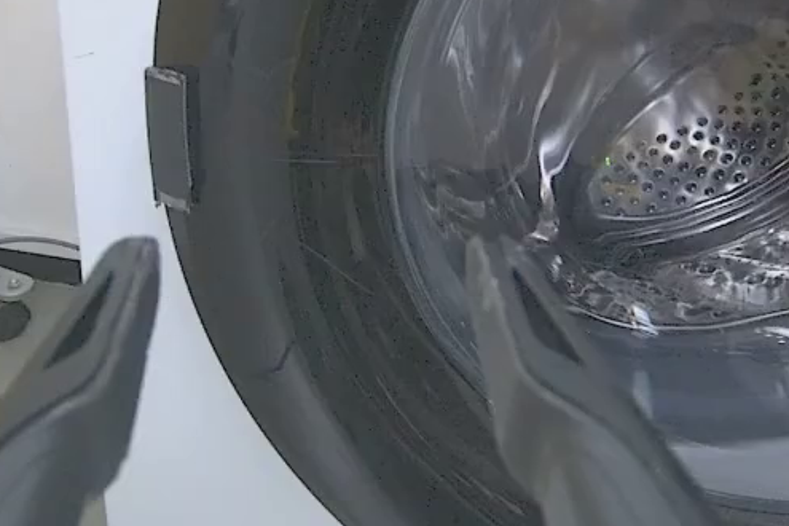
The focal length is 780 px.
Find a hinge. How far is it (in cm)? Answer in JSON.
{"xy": [171, 134], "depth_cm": 32.2}
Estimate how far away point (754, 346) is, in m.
0.391
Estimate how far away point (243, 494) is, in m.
0.453
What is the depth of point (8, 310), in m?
0.976
